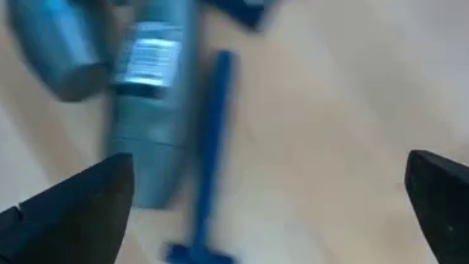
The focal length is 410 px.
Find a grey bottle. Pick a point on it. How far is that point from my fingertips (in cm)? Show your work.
Where the fingertips would meet: at (282, 177), depth ≈ 10.9 cm
Grey bottle: at (157, 64), depth ≈ 18.5 cm
Forward = object depth − fingertip depth = 18.5 − 10.9 = 7.6 cm
Right of the fingertips ≈ -4.9 cm
Down from the fingertips ≈ -3.8 cm
Total distance = √(forward² + right² + down²) = √(7.6² + (-4.9)² + (-3.8)²) = 9.8 cm
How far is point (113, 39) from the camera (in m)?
0.21
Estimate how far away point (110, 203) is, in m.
0.09
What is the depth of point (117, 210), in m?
0.09
